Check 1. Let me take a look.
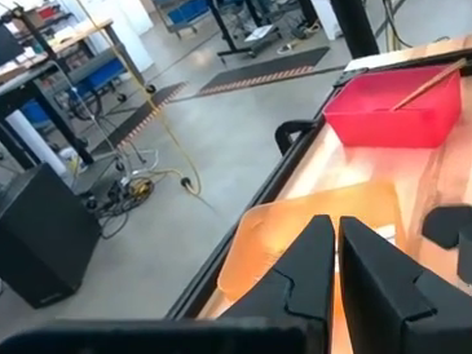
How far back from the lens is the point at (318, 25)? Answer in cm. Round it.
Its depth is about 434 centimetres.
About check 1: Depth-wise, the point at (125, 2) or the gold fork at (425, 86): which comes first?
The gold fork at (425, 86) is closer to the camera.
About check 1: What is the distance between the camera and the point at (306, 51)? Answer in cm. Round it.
394 centimetres from the camera.
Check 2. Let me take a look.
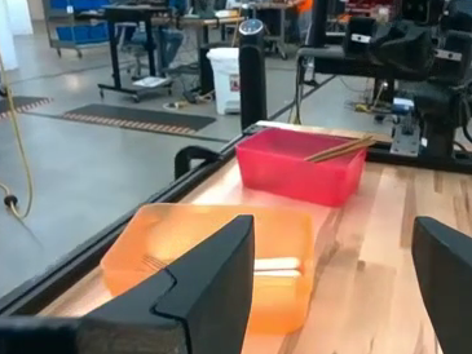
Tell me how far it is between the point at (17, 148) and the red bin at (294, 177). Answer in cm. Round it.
Best guess: 326 centimetres.
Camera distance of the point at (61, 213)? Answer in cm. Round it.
Looks like 247 centimetres.
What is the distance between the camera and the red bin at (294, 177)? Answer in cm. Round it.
About 62 centimetres from the camera.
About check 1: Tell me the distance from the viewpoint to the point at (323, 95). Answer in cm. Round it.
Estimated at 302 centimetres.
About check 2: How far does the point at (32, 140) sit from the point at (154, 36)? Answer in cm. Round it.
I get 193 centimetres.
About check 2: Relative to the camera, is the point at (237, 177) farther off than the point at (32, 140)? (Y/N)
N.
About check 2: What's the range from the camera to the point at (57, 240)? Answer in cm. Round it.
That's 221 centimetres.
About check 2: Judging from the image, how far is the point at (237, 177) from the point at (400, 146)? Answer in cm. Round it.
About 31 centimetres apart.
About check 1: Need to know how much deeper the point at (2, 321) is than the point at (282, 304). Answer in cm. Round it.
251 centimetres, approximately.
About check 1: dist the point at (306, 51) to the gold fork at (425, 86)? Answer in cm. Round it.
roughly 355 centimetres
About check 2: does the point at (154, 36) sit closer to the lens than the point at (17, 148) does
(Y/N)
N.
